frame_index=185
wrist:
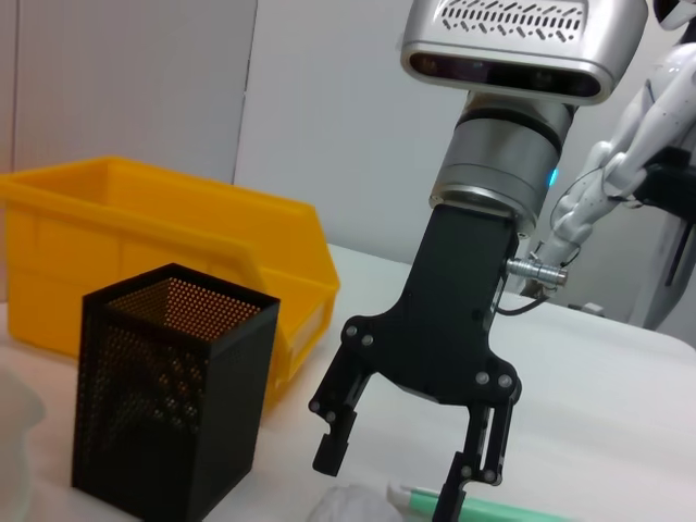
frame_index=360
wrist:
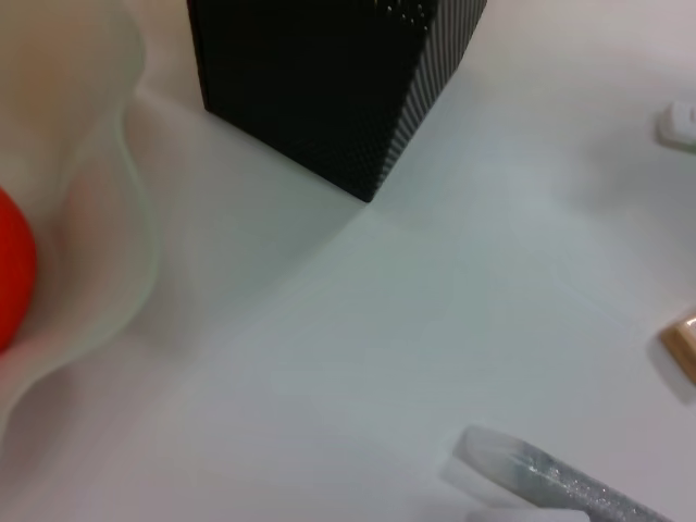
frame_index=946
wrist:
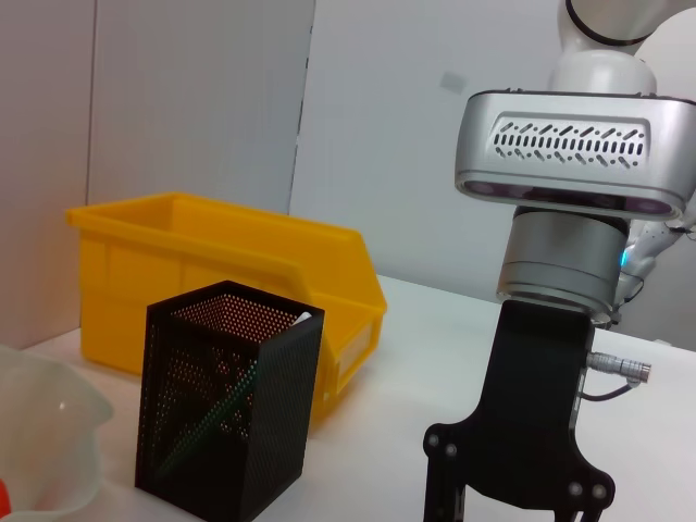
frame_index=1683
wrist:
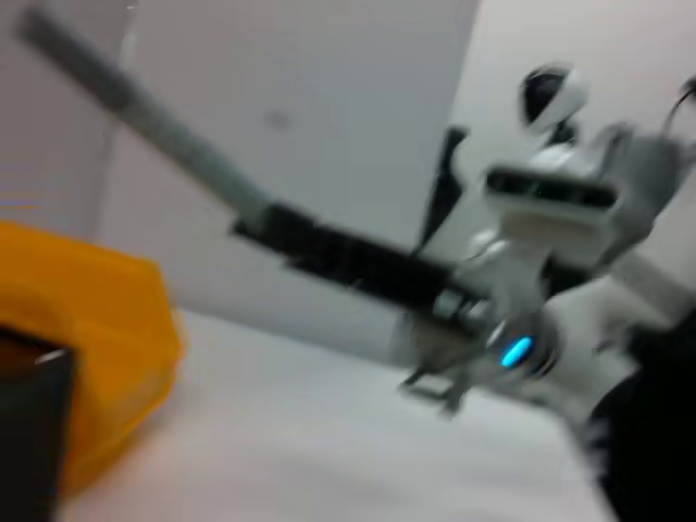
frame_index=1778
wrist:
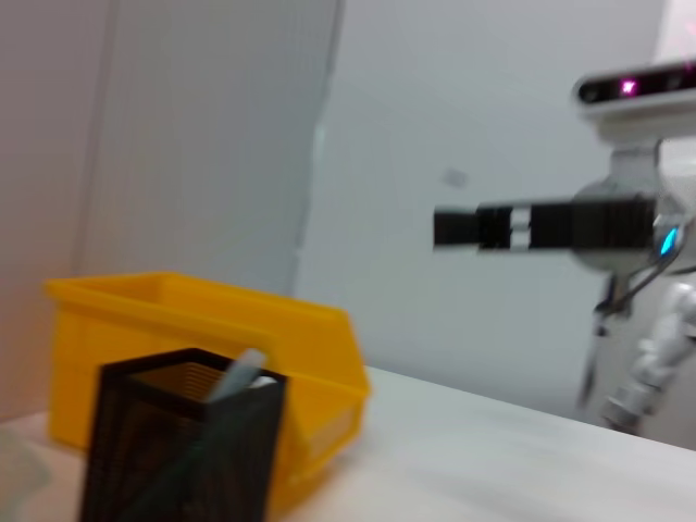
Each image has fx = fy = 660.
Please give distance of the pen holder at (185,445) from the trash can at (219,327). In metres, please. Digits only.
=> 0.126
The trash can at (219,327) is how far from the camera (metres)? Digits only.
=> 0.431
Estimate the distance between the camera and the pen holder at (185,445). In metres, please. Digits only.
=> 0.313
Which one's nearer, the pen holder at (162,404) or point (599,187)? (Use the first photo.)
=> pen holder at (162,404)
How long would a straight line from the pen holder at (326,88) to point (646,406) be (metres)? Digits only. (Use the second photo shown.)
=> 0.148
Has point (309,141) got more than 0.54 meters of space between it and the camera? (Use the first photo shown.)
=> Yes.
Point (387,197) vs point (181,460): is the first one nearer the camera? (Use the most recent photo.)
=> No.
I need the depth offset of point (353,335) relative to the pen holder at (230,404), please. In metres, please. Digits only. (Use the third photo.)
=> 0.157
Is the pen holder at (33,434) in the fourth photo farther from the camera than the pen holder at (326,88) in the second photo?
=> Yes.
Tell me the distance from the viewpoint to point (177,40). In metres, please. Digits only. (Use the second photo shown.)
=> 0.258
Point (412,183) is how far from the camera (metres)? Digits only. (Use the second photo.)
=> 0.245
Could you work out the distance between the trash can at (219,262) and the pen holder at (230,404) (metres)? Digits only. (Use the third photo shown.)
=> 0.139
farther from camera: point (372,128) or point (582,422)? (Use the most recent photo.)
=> point (372,128)
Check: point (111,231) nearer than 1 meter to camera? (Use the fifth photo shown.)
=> Yes.
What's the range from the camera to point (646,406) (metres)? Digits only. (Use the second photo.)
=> 0.223
